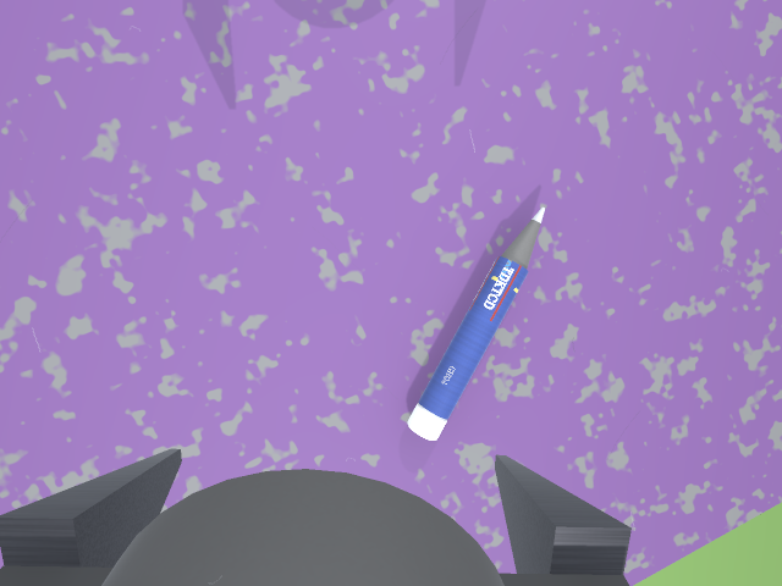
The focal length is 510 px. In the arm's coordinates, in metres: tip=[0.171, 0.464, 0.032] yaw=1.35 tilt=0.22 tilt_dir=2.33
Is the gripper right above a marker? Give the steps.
Marker: at (474, 335)
Spot straight below the gripper: (331, 375)
Gap right in the picture: about 0.057 m
Gap up in the picture: about 0.020 m
Picture right, in the arm's axes = (cos(yaw), sin(yaw)) = (cos(1.35), sin(1.35)) = (0.219, 0.976)
Picture up, in the arm's axes = (-sin(yaw), cos(yaw)) = (-0.976, 0.219)
Move = gap right * picture right + gap up * picture up = 0.057 * (0.219, 0.976) + 0.020 * (-0.976, 0.219) = (-0.007, 0.060) m
New position = tip + move = (0.171, 0.464) + (-0.007, 0.060) = (0.164, 0.524) m
Length of the move = sqrt((-0.007)^2 + 0.060^2) = 0.060 m
Lined up (within 0.02 m)? 0.060 >= 0.02, so no
